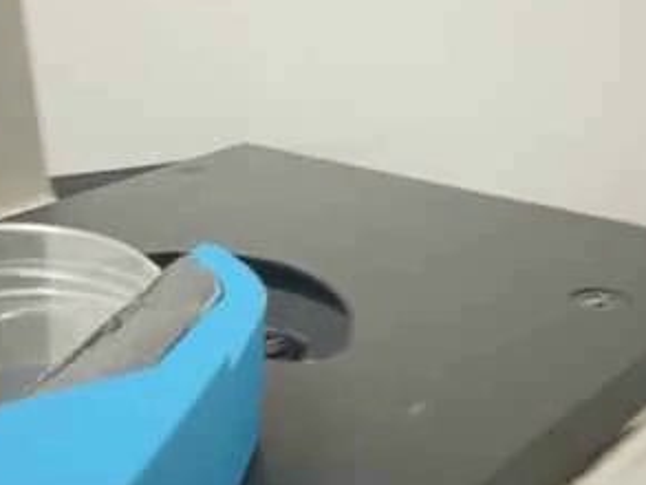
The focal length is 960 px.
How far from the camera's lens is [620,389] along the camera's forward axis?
204mm

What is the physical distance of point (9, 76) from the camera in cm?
32.7

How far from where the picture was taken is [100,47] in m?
0.632

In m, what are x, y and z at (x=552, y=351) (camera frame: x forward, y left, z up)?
(0.214, -0.049, -0.023)

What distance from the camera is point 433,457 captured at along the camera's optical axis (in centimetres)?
17.6

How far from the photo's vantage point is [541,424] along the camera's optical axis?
18.7 cm

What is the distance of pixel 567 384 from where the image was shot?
200mm

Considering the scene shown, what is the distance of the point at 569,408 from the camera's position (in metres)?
0.191

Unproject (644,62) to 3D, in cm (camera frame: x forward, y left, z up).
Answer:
(45.5, -14.8, 8.4)

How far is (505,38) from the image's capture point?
48.6 cm

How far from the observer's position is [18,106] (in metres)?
0.333
